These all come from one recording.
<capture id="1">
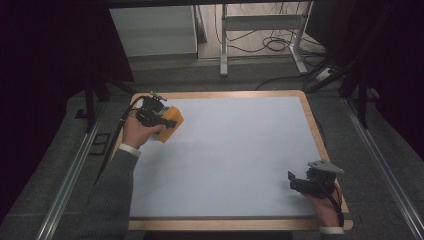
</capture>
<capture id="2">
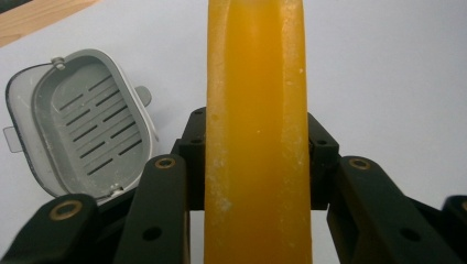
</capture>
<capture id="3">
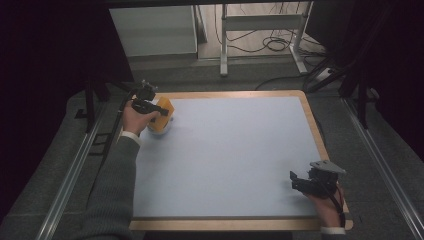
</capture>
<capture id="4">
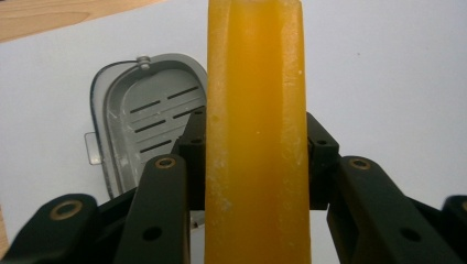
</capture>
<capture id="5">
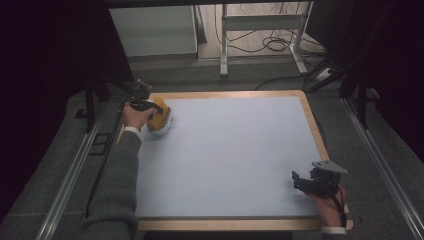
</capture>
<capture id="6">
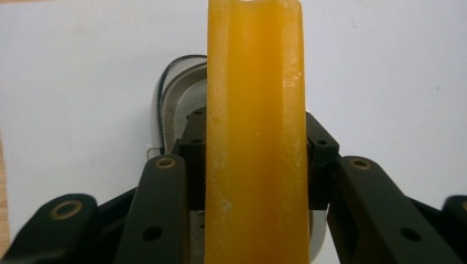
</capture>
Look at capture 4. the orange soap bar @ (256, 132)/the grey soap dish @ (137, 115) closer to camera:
The orange soap bar
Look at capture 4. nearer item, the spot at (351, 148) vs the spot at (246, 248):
The spot at (246, 248)
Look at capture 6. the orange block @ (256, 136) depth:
7.5 centimetres
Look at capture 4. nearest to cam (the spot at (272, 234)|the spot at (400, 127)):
The spot at (272, 234)
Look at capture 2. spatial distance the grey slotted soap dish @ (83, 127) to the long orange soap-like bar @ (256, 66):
18.6 centimetres
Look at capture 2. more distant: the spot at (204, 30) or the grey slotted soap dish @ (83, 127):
The spot at (204, 30)
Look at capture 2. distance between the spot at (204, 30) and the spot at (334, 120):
17.7 centimetres
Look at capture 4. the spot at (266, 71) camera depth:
7.7 centimetres
